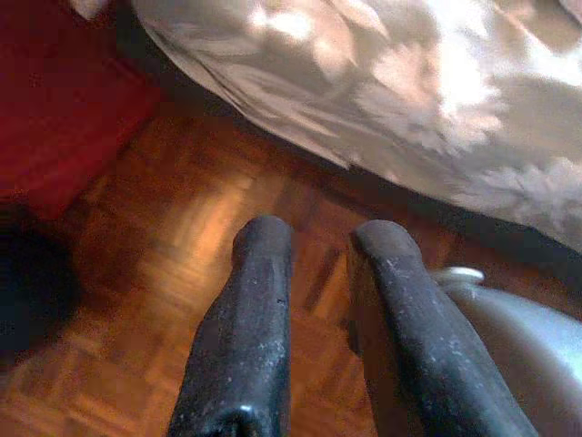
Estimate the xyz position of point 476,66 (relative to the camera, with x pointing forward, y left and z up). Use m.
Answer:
(0.231, -0.117, 0.097)

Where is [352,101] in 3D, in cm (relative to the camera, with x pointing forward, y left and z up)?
(28.1, -4.6, 9.0)

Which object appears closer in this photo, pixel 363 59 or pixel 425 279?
pixel 425 279

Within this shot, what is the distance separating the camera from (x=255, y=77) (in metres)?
0.308

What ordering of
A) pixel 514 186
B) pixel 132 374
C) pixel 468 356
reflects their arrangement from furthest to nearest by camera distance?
pixel 132 374
pixel 514 186
pixel 468 356

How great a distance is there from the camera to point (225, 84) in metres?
0.342

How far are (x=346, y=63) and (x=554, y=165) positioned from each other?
16.2 centimetres

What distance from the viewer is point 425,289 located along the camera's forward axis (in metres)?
0.066

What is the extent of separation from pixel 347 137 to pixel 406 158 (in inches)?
2.24

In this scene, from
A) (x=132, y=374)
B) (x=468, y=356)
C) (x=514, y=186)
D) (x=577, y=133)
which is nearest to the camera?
(x=468, y=356)

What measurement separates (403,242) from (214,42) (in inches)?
10.40

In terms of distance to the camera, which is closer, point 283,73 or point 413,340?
point 413,340

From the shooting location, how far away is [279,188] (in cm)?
74.8

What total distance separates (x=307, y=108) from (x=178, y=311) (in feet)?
1.999

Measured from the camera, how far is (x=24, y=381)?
0.820 m

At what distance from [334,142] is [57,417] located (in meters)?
0.888

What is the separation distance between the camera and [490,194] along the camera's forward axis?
315 millimetres

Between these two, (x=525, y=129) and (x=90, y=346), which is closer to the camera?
(x=525, y=129)

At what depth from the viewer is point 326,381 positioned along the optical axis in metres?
0.756

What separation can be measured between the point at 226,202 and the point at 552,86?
61.4 cm

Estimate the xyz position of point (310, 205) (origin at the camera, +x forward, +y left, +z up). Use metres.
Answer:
(0.742, -0.037, 0.027)

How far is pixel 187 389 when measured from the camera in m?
0.057

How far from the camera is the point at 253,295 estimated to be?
0.213 ft
